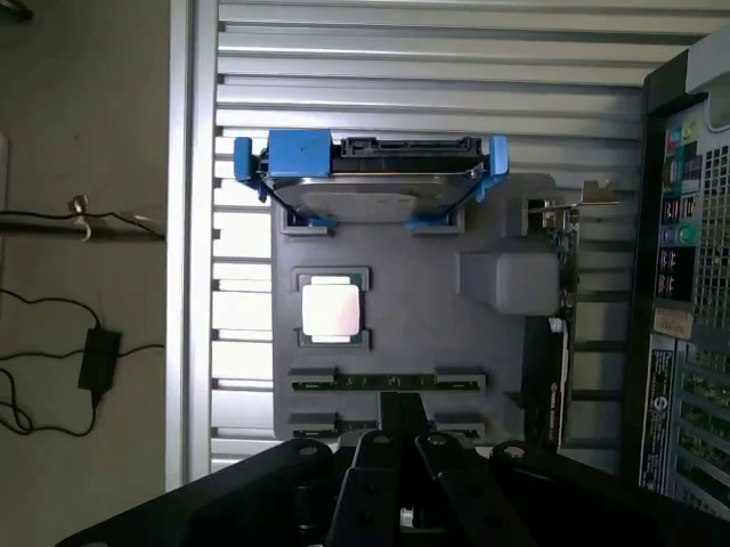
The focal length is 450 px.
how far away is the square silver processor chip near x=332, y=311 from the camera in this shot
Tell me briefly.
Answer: About 331 mm.
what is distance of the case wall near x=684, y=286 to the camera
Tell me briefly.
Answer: Around 298 mm.
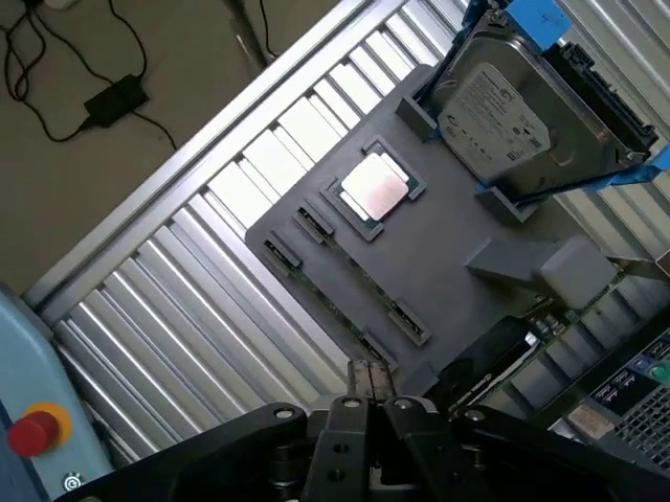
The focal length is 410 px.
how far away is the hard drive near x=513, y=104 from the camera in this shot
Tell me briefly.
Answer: About 218 mm.
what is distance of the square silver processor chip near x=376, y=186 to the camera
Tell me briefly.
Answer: Around 319 mm.
